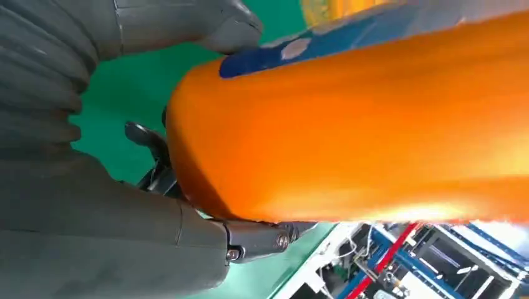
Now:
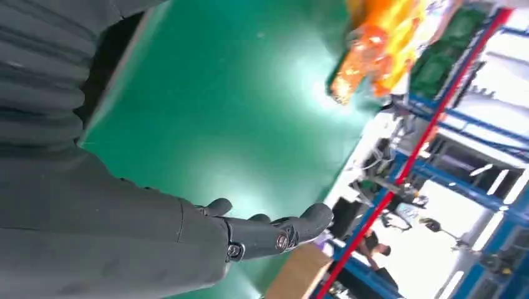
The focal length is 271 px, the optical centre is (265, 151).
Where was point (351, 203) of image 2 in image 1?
[315, 292]
